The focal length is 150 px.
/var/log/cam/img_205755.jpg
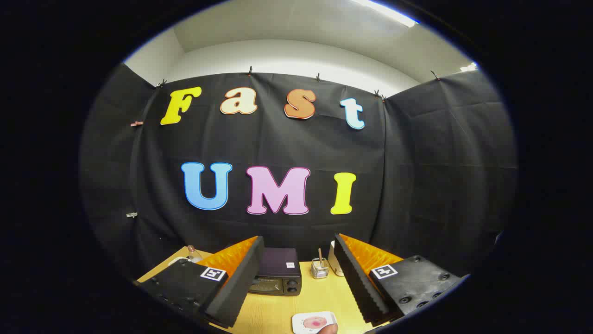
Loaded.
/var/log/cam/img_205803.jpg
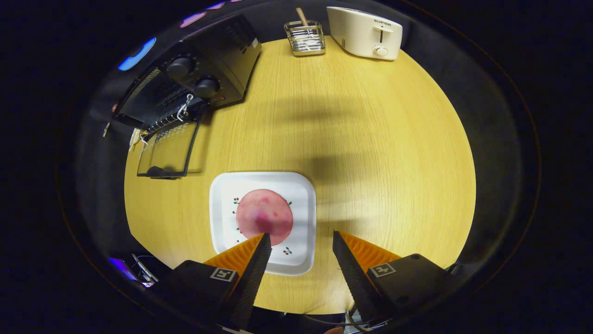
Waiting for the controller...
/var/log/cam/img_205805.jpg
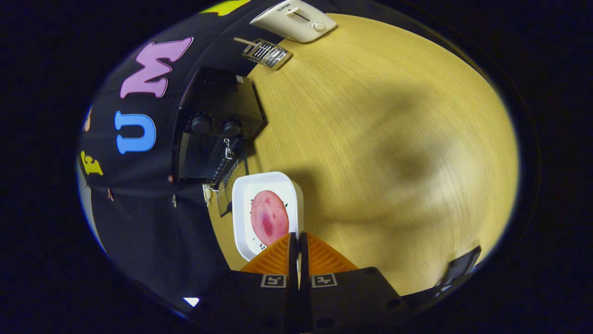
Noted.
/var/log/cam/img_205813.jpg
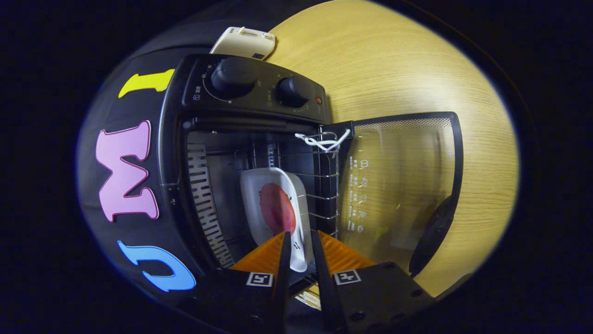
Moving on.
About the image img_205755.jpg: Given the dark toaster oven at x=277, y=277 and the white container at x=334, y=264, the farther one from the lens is the white container.
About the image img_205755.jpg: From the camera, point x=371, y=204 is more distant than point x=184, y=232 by 294 mm.
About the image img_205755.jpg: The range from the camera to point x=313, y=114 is 926 mm.
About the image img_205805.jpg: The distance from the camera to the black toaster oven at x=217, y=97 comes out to 241 mm.
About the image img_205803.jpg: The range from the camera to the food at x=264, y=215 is 191 mm.
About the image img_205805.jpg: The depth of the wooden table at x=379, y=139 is 165 mm.
